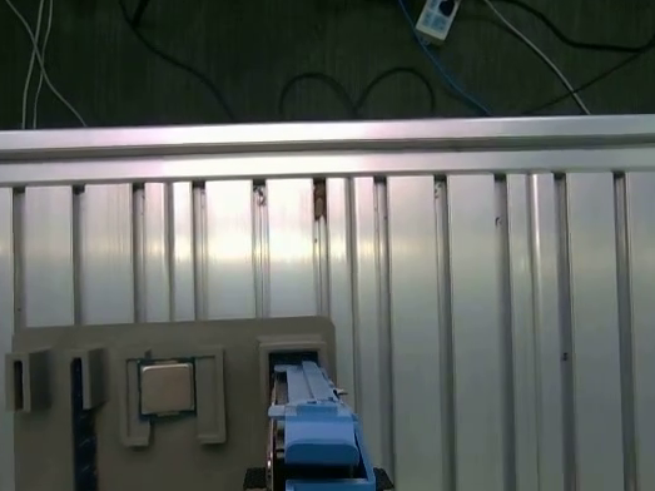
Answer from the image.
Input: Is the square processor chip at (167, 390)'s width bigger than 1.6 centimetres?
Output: Yes
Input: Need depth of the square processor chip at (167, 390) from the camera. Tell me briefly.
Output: It's 30.8 centimetres away.
